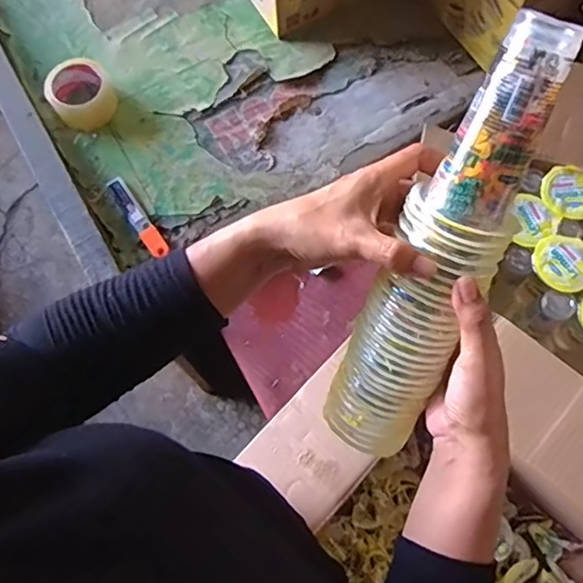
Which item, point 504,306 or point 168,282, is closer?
point 168,282

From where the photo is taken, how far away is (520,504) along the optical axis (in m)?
0.715

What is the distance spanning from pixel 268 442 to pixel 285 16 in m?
0.655

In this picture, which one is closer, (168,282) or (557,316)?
(168,282)

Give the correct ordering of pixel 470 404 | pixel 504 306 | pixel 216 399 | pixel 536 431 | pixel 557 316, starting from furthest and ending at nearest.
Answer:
pixel 216 399
pixel 504 306
pixel 557 316
pixel 536 431
pixel 470 404

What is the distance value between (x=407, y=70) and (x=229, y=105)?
0.939ft

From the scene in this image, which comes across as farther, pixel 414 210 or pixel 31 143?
pixel 31 143

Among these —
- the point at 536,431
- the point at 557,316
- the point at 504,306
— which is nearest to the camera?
the point at 536,431

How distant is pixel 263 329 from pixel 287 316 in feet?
0.130

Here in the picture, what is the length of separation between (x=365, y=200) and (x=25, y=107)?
2.169 feet

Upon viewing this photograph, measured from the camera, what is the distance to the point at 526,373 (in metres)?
0.652

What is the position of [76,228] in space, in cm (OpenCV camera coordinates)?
(-30.0, -8.7, 78.8)

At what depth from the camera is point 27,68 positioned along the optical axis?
34.95 inches

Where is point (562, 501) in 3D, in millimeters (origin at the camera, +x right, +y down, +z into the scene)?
(296, 229, 618)

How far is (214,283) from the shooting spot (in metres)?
0.403

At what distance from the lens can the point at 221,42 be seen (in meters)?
0.923

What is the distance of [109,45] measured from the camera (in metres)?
0.924

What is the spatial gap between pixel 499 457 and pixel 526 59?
0.247m

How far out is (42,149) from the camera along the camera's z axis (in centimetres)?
81.4

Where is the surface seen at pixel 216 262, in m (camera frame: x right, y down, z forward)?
(-0.053, -0.020, 0.398)

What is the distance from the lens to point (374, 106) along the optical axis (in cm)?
87.6

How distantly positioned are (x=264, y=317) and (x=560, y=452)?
40.9 cm

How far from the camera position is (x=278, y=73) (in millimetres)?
897
